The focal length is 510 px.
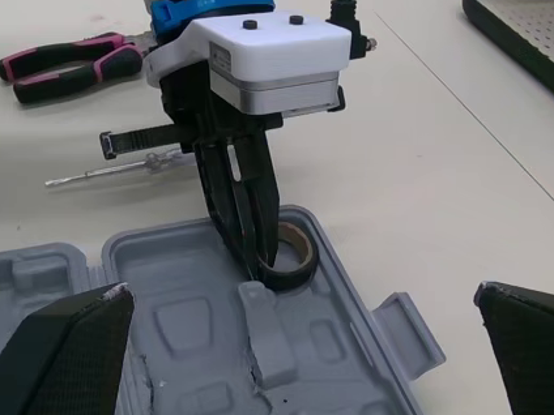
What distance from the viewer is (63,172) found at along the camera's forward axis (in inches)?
12.83

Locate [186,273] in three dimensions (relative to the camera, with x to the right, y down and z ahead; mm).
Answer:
(-48, 36, 271)

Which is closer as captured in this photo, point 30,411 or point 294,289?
point 30,411

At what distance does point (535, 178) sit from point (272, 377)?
0.911 ft

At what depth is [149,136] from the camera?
295 millimetres

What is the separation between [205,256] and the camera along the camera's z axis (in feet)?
0.92

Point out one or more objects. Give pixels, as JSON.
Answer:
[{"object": "table", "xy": [438, 132]}]

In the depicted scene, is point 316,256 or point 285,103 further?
point 316,256

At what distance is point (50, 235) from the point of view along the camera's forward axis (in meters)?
0.29

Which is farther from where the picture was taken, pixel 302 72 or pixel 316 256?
pixel 316 256

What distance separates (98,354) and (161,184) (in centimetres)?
25.5

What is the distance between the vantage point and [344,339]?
0.25 m

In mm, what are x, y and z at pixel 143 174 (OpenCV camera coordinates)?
(-87, -21, 333)

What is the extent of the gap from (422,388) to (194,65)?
0.19 meters

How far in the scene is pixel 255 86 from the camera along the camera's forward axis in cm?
19.3

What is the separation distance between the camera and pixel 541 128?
1.454 ft

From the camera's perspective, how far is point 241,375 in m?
0.23

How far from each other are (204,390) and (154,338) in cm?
3.6
